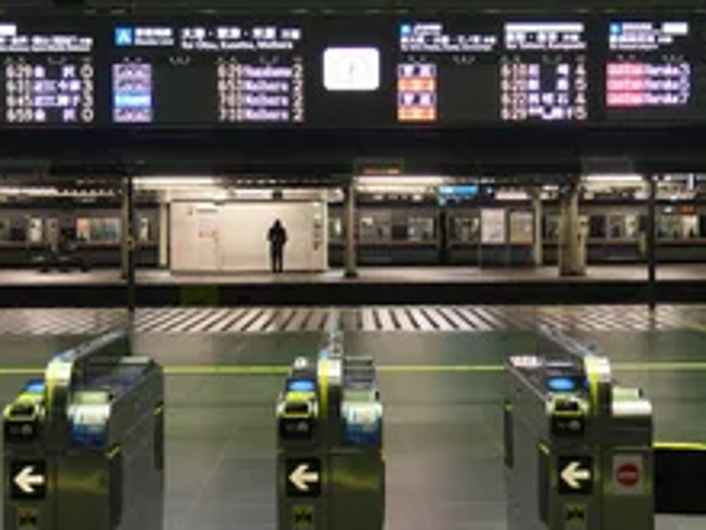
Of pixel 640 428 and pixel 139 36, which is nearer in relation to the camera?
pixel 640 428

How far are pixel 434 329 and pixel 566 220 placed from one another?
29.4 ft

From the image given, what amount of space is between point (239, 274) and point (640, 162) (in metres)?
9.60

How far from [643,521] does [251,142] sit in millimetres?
19249

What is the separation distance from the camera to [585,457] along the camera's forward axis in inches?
218

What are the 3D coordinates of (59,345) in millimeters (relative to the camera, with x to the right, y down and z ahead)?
(-4352, 1174, 18476)

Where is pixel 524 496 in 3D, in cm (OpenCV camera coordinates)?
(88, 118, 636)

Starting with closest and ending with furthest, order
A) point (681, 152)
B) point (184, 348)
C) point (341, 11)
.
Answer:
point (341, 11)
point (184, 348)
point (681, 152)

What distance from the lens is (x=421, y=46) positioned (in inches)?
295

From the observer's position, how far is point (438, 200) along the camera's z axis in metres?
29.6

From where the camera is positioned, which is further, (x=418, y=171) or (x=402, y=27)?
(x=418, y=171)

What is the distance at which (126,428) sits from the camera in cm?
608

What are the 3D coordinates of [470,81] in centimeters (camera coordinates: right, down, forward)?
(72, -113, 752)

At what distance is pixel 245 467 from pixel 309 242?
64.0 ft

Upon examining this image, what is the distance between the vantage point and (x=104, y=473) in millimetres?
5544

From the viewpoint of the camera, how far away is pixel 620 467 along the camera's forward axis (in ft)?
18.2

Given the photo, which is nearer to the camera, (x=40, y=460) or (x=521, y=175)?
(x=40, y=460)

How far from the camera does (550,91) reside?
7505 mm

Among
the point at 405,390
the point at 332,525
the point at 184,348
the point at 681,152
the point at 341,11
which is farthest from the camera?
the point at 681,152

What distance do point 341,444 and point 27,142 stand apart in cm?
1849

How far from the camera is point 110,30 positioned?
24.7 feet

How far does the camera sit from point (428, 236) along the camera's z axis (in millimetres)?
29702

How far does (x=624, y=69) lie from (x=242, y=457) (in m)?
4.48
